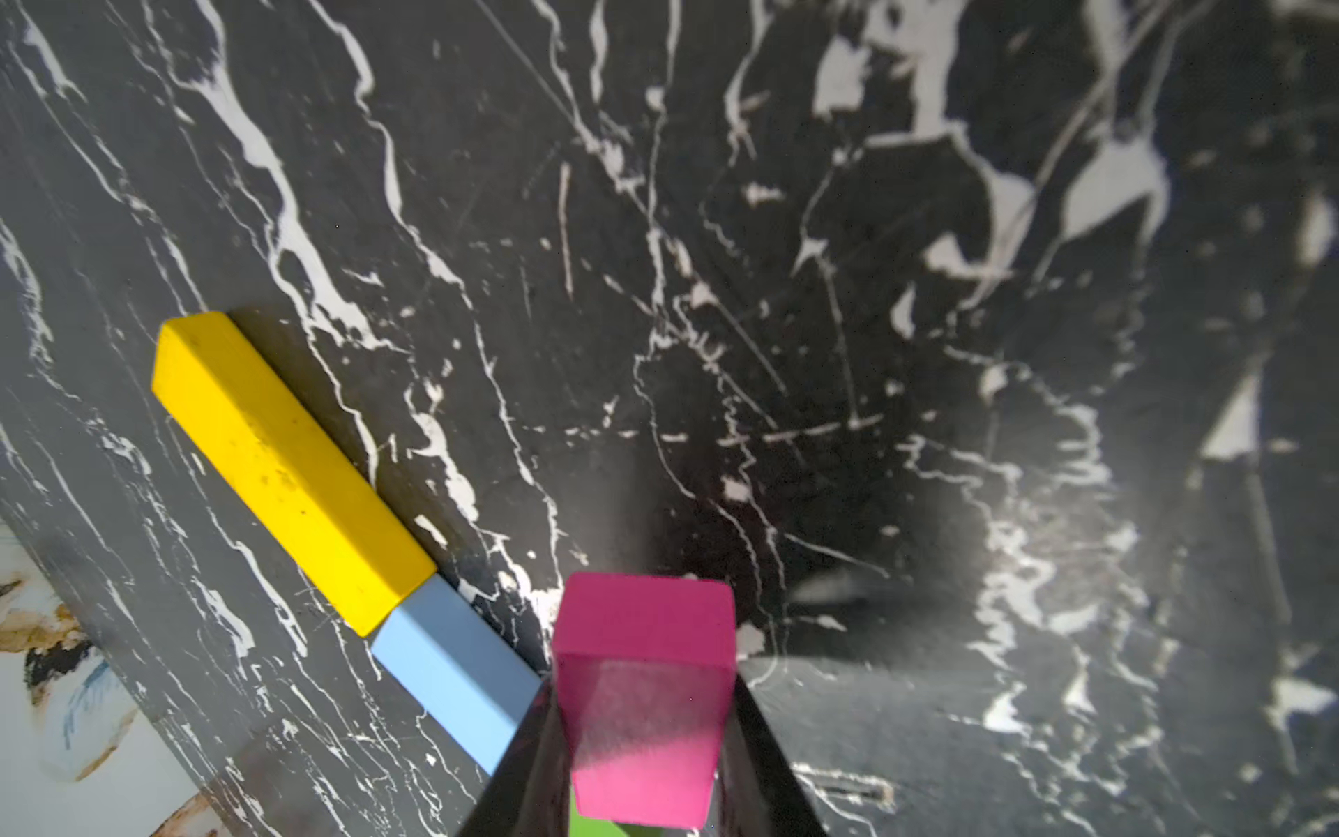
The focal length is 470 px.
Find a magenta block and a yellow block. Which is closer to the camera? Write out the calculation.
Magenta block: at (644, 632), depth ≈ 7.3 cm
Yellow block: at (220, 390), depth ≈ 11.7 cm
Depths: 7.3 < 11.7
Closer: magenta block
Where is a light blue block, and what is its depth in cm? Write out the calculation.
Position in the image: (434, 646)
Endpoints: (424, 709), (499, 637)
Apparent size = √((499 − 424)² + (709 − 637)²) = 104 px
Actual size ≈ 2.9 cm
Depth = focal length × actual size / apparent size = 470 × 2.9 / 104 = 13.1 cm
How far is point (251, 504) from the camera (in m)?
0.130
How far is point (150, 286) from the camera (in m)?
0.137
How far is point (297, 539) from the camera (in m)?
0.128
